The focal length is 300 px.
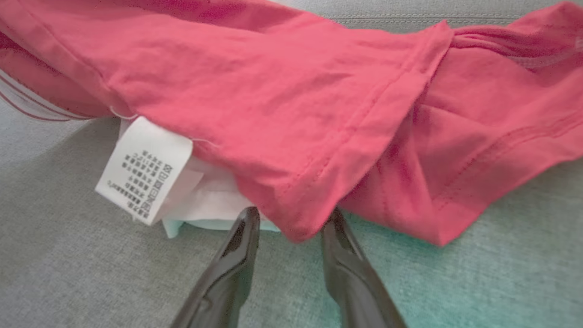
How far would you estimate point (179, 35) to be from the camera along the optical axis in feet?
0.477

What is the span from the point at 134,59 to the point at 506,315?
0.546 feet

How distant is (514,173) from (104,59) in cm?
17.5

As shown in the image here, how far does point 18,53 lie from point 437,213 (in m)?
0.227

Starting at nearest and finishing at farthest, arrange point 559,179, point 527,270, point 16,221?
point 527,270 → point 559,179 → point 16,221

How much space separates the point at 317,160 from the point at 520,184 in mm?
84

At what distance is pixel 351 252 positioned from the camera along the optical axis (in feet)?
0.285

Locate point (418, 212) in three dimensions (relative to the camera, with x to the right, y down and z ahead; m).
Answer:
(0.046, 0.018, 0.108)

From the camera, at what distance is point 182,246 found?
125 mm

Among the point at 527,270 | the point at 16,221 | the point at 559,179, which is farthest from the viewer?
the point at 16,221

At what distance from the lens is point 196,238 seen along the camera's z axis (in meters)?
0.127

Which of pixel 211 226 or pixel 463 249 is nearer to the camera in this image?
pixel 463 249

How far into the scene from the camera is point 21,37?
5.56 inches

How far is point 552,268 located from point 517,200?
0.092ft

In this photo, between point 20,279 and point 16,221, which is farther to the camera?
point 16,221

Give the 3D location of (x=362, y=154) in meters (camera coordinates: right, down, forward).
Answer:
(0.024, -0.003, 0.102)

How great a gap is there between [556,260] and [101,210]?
7.76 inches

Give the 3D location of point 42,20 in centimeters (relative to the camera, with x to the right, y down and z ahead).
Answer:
(-11.9, -6.9, 14.1)

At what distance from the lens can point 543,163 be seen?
0.368 ft

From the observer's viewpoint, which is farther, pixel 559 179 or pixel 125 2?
pixel 125 2

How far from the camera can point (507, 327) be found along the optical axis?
8.3 centimetres

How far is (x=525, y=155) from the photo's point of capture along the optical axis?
0.112m

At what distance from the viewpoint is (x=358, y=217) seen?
115 mm
